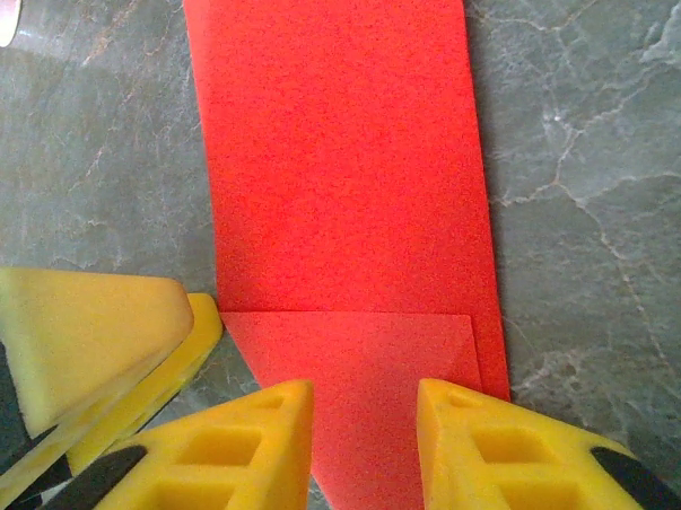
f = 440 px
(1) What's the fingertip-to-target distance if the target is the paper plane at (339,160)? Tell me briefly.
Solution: Measured from the fingertips, the paper plane at (339,160) is 2.2 in away.
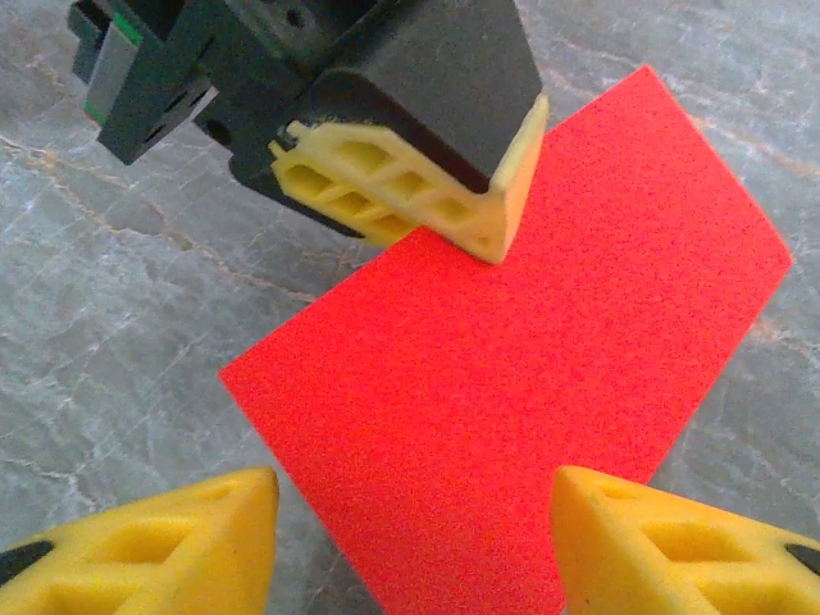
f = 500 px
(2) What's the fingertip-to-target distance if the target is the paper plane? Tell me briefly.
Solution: Measured from the fingertips, the paper plane is 1.9 in away.
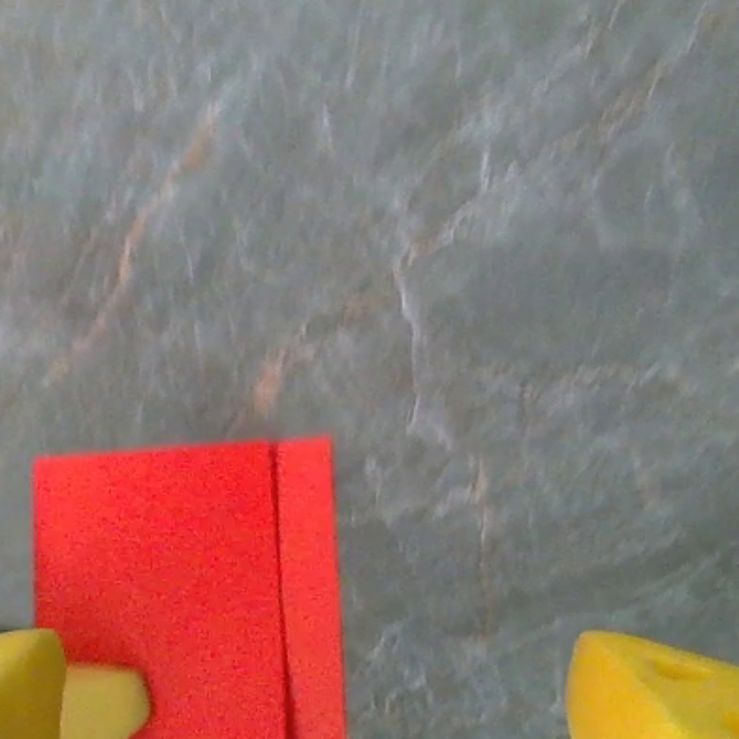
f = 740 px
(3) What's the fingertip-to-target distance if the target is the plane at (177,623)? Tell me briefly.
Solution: Measured from the fingertips, the plane at (177,623) is 5.4 in away.
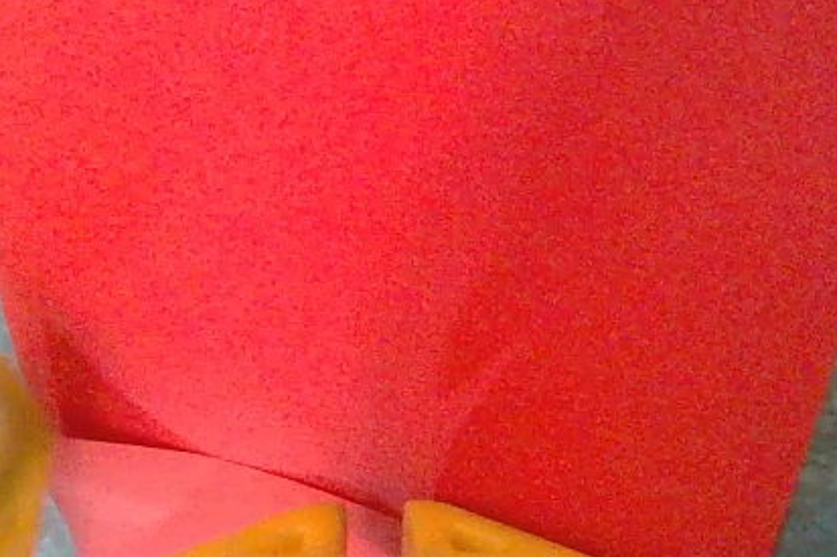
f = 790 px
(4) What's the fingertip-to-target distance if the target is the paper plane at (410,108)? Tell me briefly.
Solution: Measured from the fingertips, the paper plane at (410,108) is 2.1 in away.
